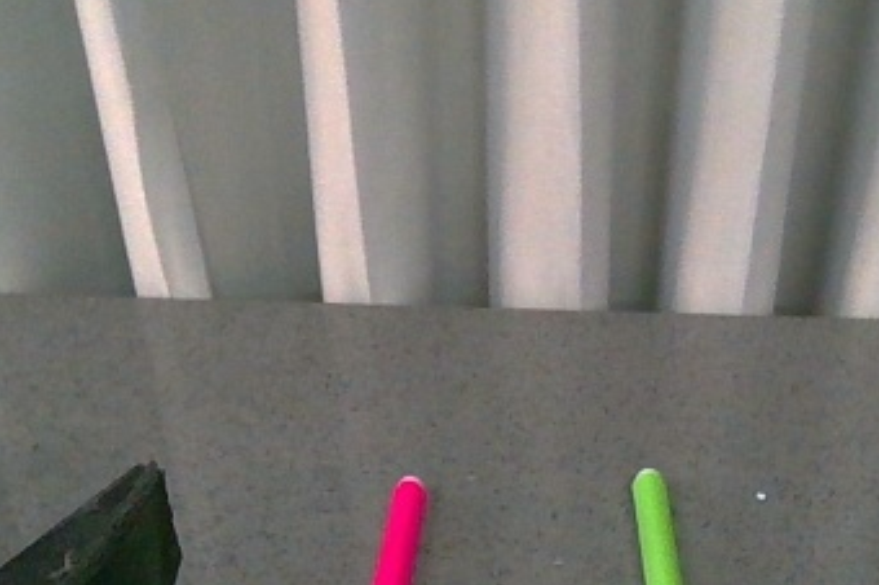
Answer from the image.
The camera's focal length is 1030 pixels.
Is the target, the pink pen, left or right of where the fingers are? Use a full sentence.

To line up with the pink pen, the gripper must shift left.

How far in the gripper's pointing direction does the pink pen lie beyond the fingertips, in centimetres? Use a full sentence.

The axial distance from the jaws to the pink pen is 23.8 cm.

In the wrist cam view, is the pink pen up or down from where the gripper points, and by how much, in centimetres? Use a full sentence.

Measured in the wrist cam image, the pink pen's vertical distance from the end effector's aim line is 26.2 cm down.

